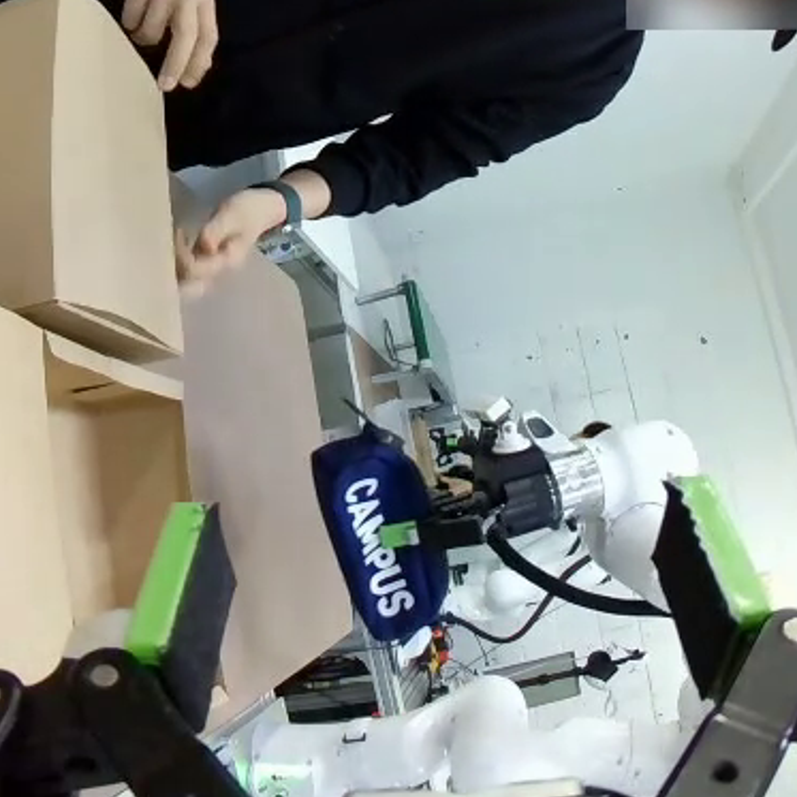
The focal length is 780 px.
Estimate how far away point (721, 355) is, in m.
3.607
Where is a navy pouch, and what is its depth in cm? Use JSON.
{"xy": [374, 522], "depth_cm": 73.6}
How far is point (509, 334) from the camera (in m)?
3.777
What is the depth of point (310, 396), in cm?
125.1
